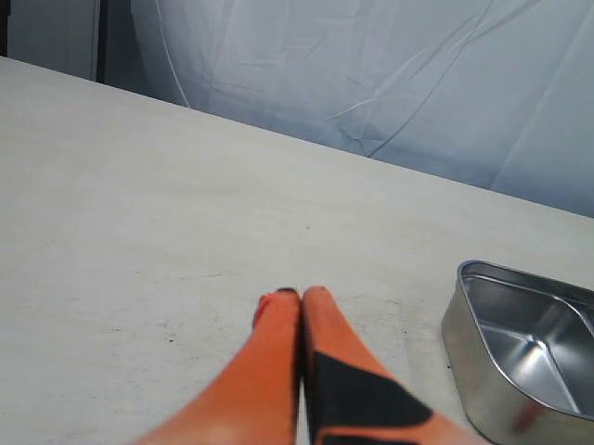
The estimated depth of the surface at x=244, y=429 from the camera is sixty-one millimetres.
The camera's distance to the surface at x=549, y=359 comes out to four hundred fourteen millimetres.
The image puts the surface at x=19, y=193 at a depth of four hundred eleven millimetres.
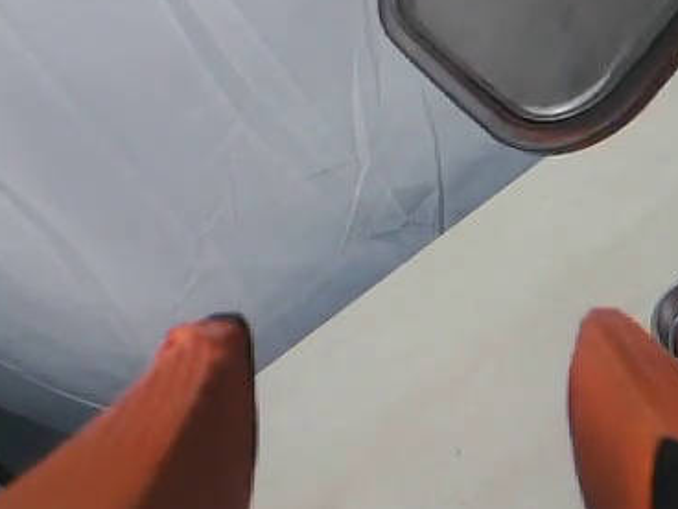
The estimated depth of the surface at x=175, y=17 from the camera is seven hundred thirty-five millimetres.
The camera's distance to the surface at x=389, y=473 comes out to six hundred ten millimetres.
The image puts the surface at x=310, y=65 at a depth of seven hundred eighty-three millimetres.
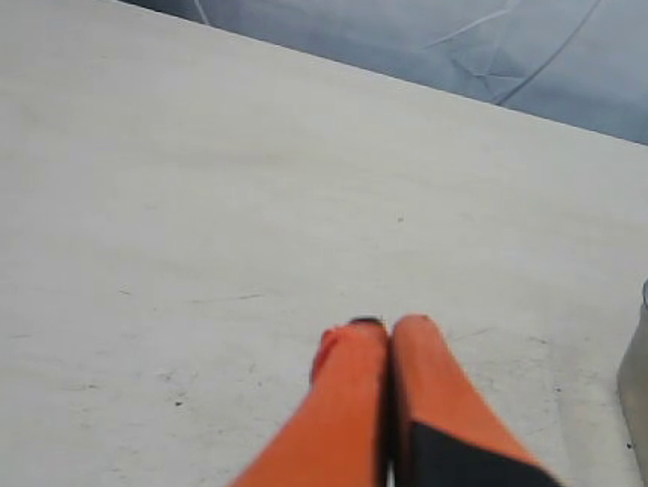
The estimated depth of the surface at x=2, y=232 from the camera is three hundred ninety-five millimetres.
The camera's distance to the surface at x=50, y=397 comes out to three hundred twenty-four millimetres.
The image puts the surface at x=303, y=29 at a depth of seven hundred twenty-five millimetres.
